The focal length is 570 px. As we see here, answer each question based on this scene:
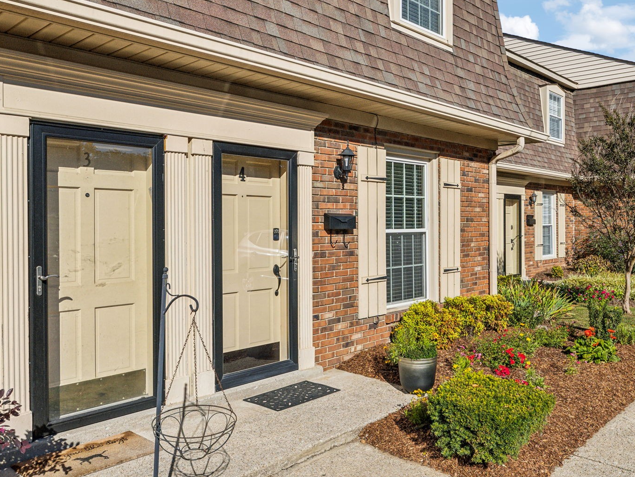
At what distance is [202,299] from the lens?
17.1ft

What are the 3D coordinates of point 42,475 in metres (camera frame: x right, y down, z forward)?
(-1.77, 1.53, 3.93)

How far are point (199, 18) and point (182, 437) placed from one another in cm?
321

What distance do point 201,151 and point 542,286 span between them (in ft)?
29.1

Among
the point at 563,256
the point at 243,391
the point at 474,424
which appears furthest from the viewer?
the point at 563,256

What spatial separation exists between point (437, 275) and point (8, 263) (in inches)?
206

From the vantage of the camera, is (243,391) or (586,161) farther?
(586,161)

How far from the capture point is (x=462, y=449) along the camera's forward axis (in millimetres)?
3939

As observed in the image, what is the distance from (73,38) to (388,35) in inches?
137

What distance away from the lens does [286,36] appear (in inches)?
204

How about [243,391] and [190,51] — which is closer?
[190,51]

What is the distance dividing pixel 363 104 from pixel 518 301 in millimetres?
3787

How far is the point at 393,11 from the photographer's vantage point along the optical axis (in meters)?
6.50

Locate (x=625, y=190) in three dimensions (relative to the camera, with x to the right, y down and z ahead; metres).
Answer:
(5.03, -0.79, 8.79)

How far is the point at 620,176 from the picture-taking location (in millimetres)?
8803

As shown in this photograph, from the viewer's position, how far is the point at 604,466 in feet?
12.9

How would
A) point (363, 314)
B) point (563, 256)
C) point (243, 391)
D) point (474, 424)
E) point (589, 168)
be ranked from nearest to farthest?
point (474, 424)
point (243, 391)
point (363, 314)
point (589, 168)
point (563, 256)

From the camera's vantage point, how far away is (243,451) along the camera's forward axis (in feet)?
13.6

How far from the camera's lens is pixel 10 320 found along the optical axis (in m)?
4.14

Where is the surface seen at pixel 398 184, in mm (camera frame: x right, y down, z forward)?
(1061, -715, 7337)

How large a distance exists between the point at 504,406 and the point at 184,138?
3406 mm

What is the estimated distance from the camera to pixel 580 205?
15245 mm

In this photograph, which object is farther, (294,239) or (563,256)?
(563,256)
